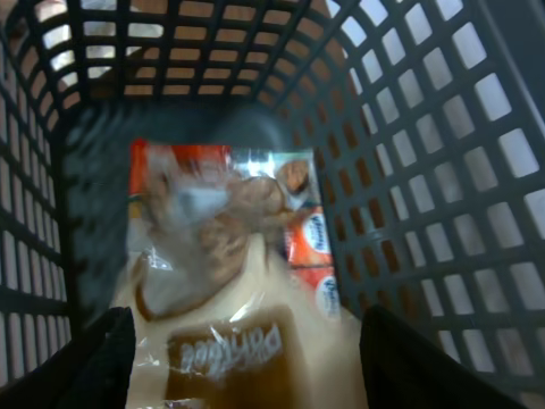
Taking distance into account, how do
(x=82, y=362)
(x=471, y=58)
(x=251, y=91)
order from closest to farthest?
(x=82, y=362)
(x=471, y=58)
(x=251, y=91)

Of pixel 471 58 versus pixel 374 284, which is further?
pixel 374 284

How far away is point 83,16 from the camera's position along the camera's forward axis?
0.757ft

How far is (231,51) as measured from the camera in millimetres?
292

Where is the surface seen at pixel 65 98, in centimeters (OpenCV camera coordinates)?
(-16.5, -8.4, 28.0)

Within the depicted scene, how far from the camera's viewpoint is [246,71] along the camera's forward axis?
0.31m

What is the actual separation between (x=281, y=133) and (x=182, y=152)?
94mm

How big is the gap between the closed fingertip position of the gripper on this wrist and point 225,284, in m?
0.17

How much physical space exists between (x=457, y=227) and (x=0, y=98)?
273mm

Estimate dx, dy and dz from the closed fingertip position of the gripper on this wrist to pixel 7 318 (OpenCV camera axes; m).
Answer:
(-0.118, 0.019, 0.069)

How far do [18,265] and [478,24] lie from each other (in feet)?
0.91

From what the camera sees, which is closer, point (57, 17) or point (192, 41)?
point (57, 17)

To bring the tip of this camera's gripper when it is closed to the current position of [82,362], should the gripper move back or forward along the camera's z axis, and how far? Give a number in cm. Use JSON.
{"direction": "back", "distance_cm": 3.0}

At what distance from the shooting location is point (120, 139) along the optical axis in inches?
12.14

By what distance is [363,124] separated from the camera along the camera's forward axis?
271 mm

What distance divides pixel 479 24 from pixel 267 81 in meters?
0.17

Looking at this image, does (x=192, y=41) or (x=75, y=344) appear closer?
(x=75, y=344)

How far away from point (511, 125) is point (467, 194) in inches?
1.72

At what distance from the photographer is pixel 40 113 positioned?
0.850ft

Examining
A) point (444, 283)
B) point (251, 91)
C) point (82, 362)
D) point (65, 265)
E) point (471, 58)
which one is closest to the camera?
point (82, 362)

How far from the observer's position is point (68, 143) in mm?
291

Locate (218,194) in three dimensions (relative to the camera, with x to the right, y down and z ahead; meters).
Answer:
(-0.043, -0.008, 0.292)

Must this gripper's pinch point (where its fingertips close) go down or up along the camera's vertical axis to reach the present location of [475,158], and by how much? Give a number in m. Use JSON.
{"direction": "up", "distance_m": 0.060}

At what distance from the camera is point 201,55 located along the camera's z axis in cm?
28.6

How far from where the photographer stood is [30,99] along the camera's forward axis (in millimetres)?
240

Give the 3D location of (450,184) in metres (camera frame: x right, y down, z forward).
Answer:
(0.106, -0.012, 0.228)

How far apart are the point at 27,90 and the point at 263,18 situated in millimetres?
174
